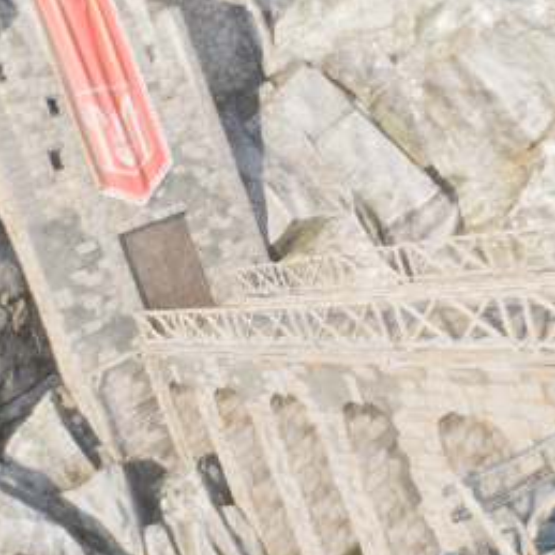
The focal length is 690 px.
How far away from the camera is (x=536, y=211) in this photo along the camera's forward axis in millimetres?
28173

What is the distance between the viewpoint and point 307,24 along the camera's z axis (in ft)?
106

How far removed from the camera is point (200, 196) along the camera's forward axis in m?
26.8

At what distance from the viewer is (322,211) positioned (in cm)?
2960

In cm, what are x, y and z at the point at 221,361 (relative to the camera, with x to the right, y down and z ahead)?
(-172, 241, 2122)

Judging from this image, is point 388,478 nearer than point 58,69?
Yes

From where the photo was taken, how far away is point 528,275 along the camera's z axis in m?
16.8

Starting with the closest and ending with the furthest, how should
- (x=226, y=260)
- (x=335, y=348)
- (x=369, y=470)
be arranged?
1. (x=335, y=348)
2. (x=369, y=470)
3. (x=226, y=260)

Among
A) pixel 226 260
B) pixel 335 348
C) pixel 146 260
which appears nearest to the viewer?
pixel 335 348

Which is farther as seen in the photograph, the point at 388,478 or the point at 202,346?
the point at 202,346

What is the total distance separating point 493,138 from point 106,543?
21.7 m

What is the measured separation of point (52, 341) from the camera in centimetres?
2465

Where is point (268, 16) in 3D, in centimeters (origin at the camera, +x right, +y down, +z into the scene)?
(-45, -1336, 3344)

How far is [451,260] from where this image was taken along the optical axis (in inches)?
1167

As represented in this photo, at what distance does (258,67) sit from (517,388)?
23691 mm

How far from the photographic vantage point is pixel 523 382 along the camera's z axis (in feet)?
42.9

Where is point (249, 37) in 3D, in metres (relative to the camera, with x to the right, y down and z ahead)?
(-1.38, -11.87, 32.42)

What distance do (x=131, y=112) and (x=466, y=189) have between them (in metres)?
14.9

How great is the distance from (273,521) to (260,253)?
1013 cm

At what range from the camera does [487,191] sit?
29.8 metres

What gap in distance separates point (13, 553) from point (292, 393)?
9412 mm

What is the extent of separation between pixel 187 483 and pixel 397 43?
21999 mm

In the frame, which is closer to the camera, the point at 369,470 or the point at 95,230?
the point at 369,470
